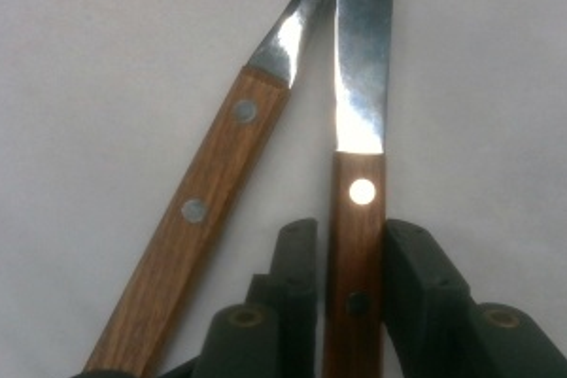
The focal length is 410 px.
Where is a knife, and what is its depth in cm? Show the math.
Location: (129, 350)
Opposite edges: (186, 173), (235, 197)
Span in pixels = sqrt((235 - 186)**2 + (197 - 173)**2) = 55 px
Physical span ~ 1.3 cm
Distance from the camera = focal length * physical span / span in pixels = 410 * 1.3 / 55 = 9.7 cm
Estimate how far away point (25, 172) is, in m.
0.113
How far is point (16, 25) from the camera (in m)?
0.113
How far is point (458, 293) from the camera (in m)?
0.067
